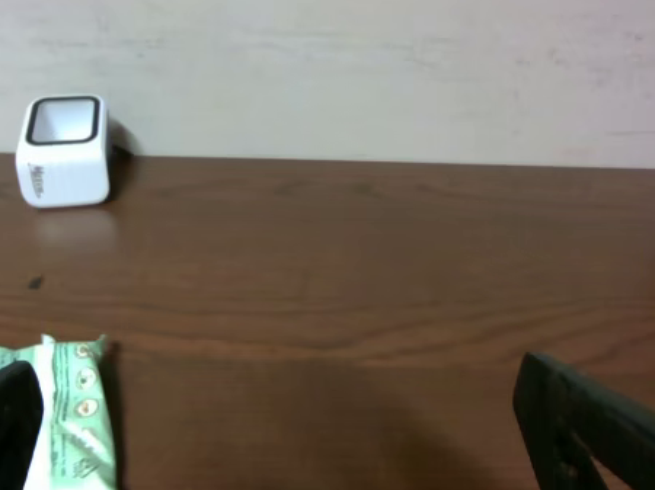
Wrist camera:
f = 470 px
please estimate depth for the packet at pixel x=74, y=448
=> 9.3 in
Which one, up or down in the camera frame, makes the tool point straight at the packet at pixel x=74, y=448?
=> down
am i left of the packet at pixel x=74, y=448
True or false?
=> false
